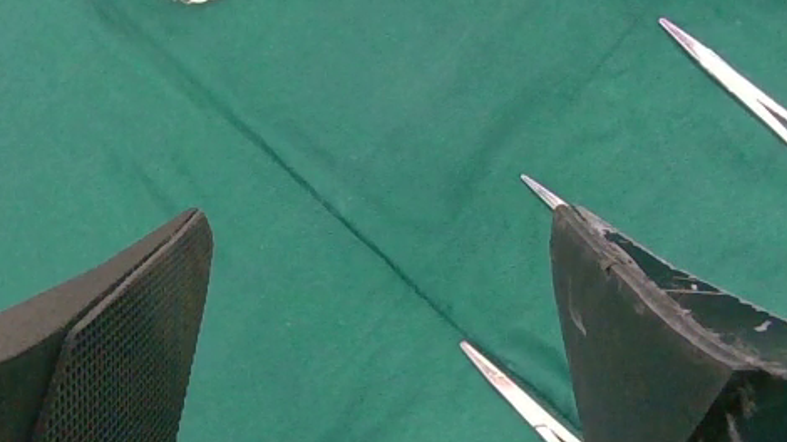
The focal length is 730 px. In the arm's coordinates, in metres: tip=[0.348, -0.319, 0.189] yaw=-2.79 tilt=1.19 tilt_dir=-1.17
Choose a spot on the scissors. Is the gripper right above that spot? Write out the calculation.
Scissors: pixel (769, 113)
Where the gripper would land: (425, 296)
Error right in the image ~ 0.149 m
Error up in the image ~ 0.076 m
Image right, in the arm's axes = (cos(yaw), sin(yaw)) = (cos(-2.79), sin(-2.79)) = (-0.939, -0.344)
Image up, in the arm's axes = (-sin(yaw), cos(yaw)) = (0.344, -0.939)
Move = error right * image right + error up * image up = 0.149 * (-0.939, -0.344) + 0.076 * (0.344, -0.939) = (-0.114, -0.123) m
New position = tip + move = (0.348, -0.319) + (-0.114, -0.123) = (0.234, -0.442) m
Distance to move = sqrt((-0.114)**2 + (-0.123)**2) = 0.168 m
Lined up (within 0.02 m)? 0.168 >= 0.02, so no
